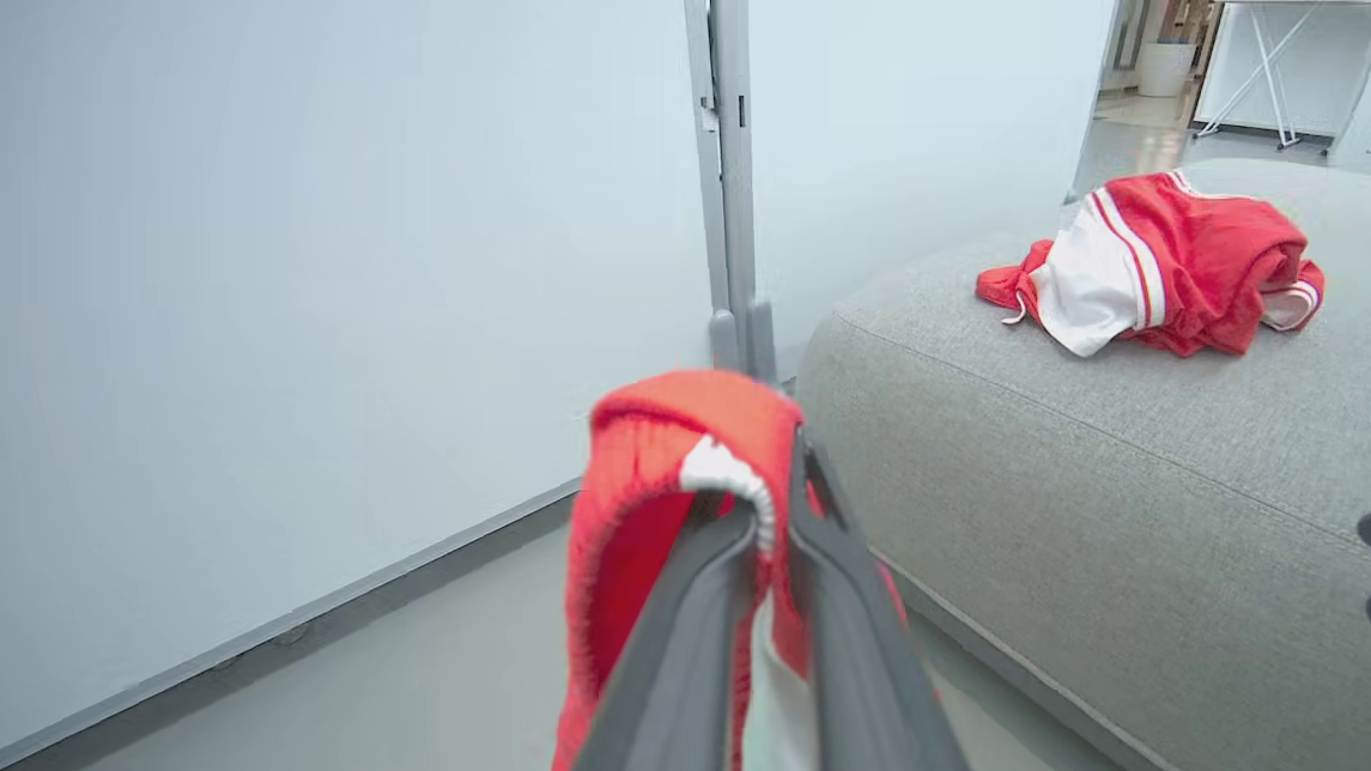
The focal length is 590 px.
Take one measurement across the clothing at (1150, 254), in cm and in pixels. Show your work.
Physical size ≈ 13.1 cm
Edge pixels: (1150, 175), (1150, 345)
Size in pixels = 345 - 175 = 170 px
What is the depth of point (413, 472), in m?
0.63
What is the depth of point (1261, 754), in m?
0.35
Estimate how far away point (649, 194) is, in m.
0.67
